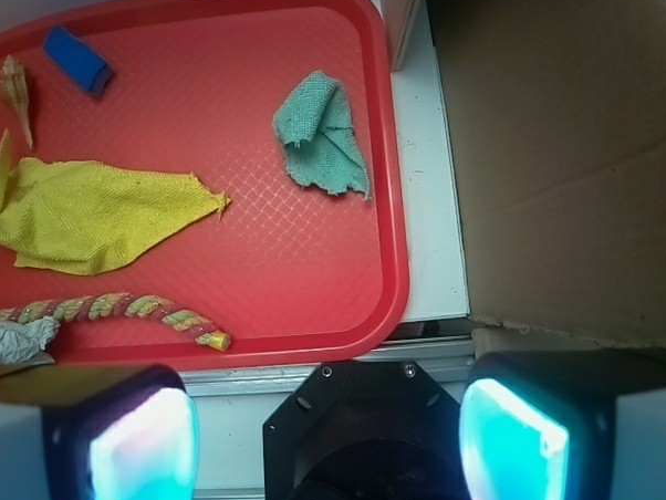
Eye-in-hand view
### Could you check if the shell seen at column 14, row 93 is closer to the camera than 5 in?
no

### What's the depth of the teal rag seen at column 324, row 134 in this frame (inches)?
10.9

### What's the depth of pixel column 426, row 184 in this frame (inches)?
11.4

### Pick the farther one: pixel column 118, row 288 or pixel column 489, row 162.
pixel column 118, row 288

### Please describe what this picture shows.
The picture shows a red tray holding a yellow cloth, a teal cloth, a small blue object, a shell and a multicoloured twisted rope, with brown cardboard to the right and part of a gripper with glowing fingertips at the bottom.

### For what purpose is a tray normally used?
Carrying or holding items

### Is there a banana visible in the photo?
No, there is not.

